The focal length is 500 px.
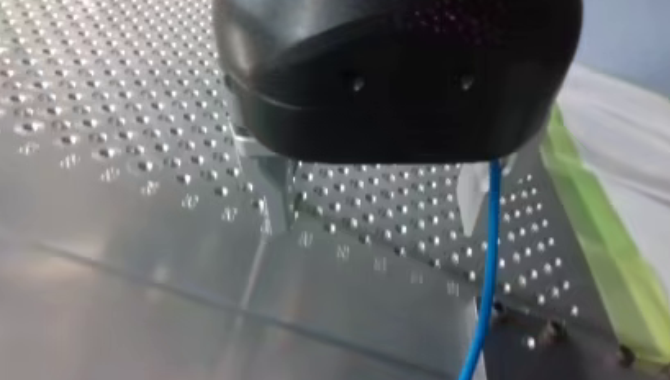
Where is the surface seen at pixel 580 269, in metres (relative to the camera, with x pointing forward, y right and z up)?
(0.303, 0.151, -0.049)

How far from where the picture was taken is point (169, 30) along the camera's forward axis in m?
0.406

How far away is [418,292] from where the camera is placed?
0.243m

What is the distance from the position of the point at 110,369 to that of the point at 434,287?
0.151 meters

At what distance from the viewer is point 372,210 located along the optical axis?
0.287m

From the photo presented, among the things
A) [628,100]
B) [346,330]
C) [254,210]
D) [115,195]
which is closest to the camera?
[346,330]

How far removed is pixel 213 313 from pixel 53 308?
0.056m

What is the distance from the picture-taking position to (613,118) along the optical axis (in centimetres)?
61.4

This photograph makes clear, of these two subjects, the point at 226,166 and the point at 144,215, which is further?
the point at 226,166

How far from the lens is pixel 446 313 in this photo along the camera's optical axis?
0.237m

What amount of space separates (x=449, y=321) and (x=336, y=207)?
88 mm

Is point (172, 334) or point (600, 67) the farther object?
point (600, 67)

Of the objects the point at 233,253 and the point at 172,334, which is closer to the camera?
the point at 172,334

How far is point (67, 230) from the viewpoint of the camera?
0.209 metres

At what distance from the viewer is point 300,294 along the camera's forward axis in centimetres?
21.9

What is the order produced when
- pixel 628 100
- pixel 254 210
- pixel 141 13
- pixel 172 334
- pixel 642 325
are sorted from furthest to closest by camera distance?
pixel 628 100
pixel 141 13
pixel 642 325
pixel 254 210
pixel 172 334

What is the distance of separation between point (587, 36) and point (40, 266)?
38.79 inches

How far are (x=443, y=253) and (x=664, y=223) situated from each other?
23.8 cm

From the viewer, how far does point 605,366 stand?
240 millimetres

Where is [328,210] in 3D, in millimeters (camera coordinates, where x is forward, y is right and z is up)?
(274, -4, -11)

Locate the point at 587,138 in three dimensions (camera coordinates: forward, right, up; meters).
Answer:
(0.511, 0.258, 0.053)

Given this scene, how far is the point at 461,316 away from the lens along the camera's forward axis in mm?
238

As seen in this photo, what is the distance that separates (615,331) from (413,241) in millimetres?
118
